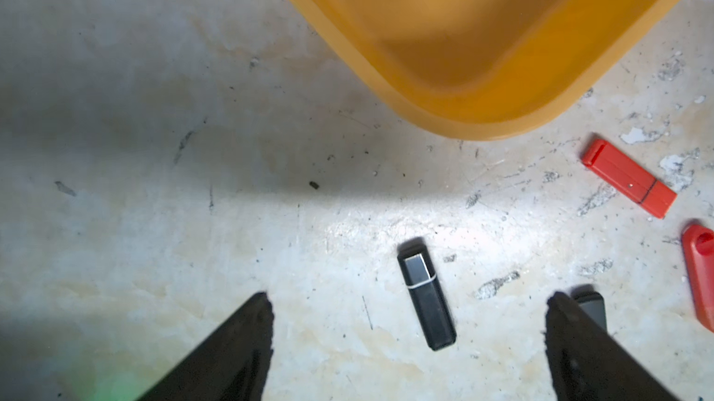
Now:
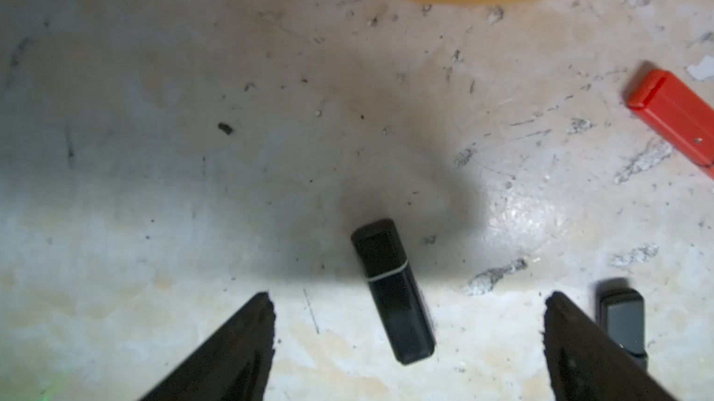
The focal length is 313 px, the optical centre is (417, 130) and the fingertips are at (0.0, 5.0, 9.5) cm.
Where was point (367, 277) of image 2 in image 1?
[407, 286]
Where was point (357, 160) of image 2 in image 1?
[401, 204]
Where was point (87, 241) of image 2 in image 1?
[217, 264]
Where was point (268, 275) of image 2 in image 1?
[338, 286]
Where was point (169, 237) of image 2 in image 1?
[272, 260]
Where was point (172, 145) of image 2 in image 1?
[278, 197]
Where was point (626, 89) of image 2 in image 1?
[580, 151]
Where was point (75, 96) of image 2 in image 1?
[218, 166]
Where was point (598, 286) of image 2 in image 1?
[572, 290]
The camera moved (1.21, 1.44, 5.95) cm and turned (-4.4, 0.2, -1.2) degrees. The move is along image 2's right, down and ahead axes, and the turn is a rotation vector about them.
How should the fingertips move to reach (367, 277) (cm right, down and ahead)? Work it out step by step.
Same point in image 1: (407, 286)
Lens distortion: small
Without the rotation = (407, 286) rotated by (4.4, -0.2, 1.2) degrees = (403, 257)
Shift in x = 403 - 367 = 36 px
Pixels from centre = 403 - 417 = -14 px
Depth = (focal length · move right - pixels from centre · move ahead) / shift = (313 · 1.21 - (-14) · 5.95) / 36 = (378.73 - (-83.3)) / 36 = 462.03 / 36 = 12.8 cm
Right of the camera ≈ -2.0 cm
Down from the camera ≈ 5.6 cm
Offset = (right, down, depth) - fingertips = (-2.0, 5.6, 12.8) - (0.0, 5.0, 9.5) = (-2.0, 0.6, 3.3) cm
Is that point where the fingertips would close? no
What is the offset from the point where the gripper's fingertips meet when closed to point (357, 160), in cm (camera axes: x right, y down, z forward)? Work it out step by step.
Same point in image 1: (401, 204)
Lens distortion: small
Without the rotation = (401, 204) rotated by (4.4, -0.2, 1.2) degrees = (399, 179)
Shift in x = 399 - 357 = 42 px
Pixels from centre = 399 - 417 = -18 px
Depth = (focal length · move right - pixels from centre · move ahead) / shift = (313 · 1.21 - (-18) · 5.95) / 42 = (378.73 - (-107.1)) / 42 = 485.83 / 42 = 11.6 cm
Right of the camera = (x - centre x) · depth / focal length = (357 - 417) · 11.6 / 313 = -2.2 cm
Down from the camera = (y - centre y) · depth / focal length = (160 - 130) · 11.6 / 313 = 1.1 cm
Offset = (right, down, depth) - fingertips = (-2.2, 1.1, 11.6) - (0.0, 5.0, 9.5) = (-2.2, -3.9, 2.1) cm
Is that point where the fingertips would close? no
